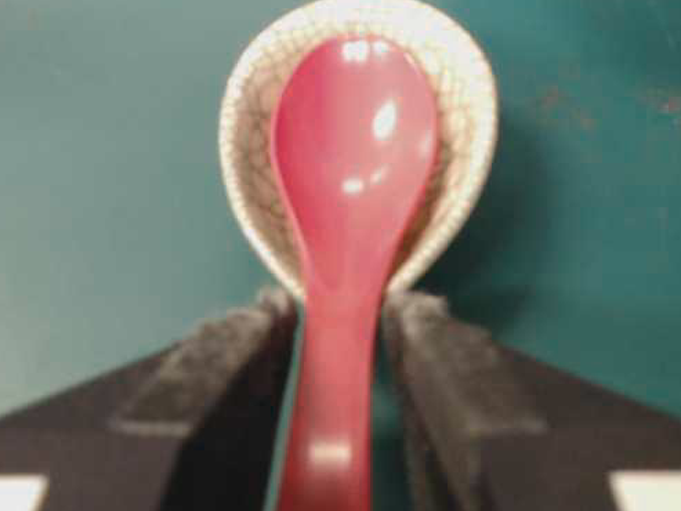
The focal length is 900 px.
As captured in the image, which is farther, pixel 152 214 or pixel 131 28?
pixel 131 28

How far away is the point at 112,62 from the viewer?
0.864 ft

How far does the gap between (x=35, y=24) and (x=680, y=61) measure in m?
0.188

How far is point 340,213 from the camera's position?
19.5cm

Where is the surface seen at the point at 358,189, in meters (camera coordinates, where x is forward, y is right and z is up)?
(0.198, 0.004, 0.014)

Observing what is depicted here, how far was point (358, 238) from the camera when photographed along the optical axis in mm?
191

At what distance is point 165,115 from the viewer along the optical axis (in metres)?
0.250

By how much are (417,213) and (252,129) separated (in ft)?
0.153

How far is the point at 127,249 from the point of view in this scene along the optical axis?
226 mm

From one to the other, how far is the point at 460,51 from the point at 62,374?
0.396ft

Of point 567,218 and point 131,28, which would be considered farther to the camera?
point 131,28

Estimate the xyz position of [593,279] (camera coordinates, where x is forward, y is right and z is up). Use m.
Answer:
(0.211, 0.060, -0.006)

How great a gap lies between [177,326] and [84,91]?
85mm

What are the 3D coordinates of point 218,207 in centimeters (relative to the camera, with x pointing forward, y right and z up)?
(23.1, -3.1, 1.2)

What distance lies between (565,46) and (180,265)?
0.406 ft

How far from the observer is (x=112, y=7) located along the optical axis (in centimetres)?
27.7

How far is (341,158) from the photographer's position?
0.203 meters

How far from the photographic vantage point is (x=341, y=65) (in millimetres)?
217

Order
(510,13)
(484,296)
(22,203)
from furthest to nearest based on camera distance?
(510,13) > (22,203) > (484,296)

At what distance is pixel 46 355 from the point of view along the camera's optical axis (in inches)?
8.28

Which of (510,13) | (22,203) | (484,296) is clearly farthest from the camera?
(510,13)

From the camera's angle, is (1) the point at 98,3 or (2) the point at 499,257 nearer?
(2) the point at 499,257

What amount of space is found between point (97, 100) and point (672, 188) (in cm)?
15.7
